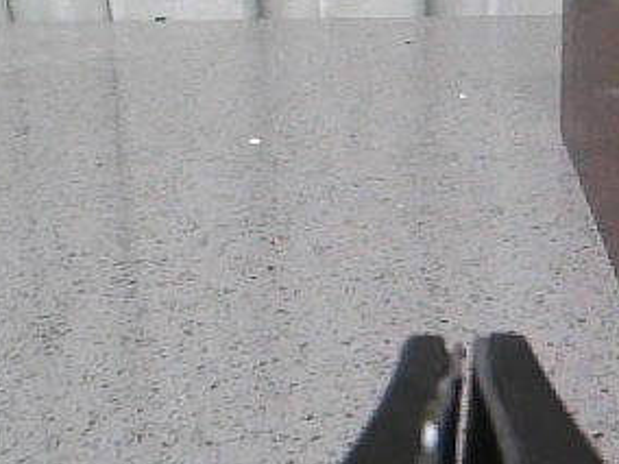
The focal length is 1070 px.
Can you tell if the point at (498, 11) is closer to the camera than the point at (572, 277)? (yes/no)
No
What's the distance to the point at (332, 295) from the camera position, in mm?
382
Depth of the point at (465, 188) from the viewer, in mm?
459
Tell me the distance from the viewpoint to the point at (402, 288). Use mm.
382
Tell me which of the point at (537, 77) and the point at (415, 142) is more distant from the lens.
point at (537, 77)
distance the point at (402, 288) and the point at (332, 295)
Use mm.
24
